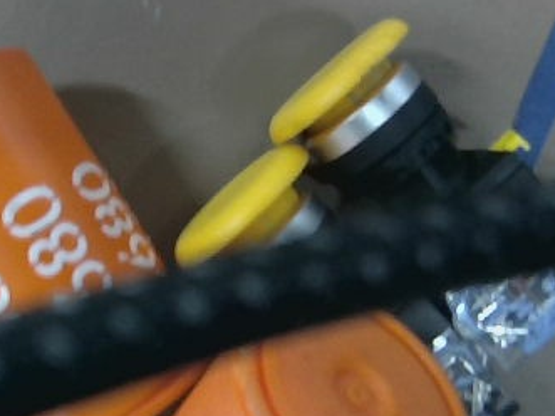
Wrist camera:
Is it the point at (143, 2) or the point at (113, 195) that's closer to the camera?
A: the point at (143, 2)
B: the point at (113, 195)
B: the point at (113, 195)
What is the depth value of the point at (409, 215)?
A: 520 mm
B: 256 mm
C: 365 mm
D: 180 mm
D: 180 mm
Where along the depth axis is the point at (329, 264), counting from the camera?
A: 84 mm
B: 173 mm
B: 173 mm
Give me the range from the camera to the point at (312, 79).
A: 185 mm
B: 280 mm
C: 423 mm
A: 185 mm
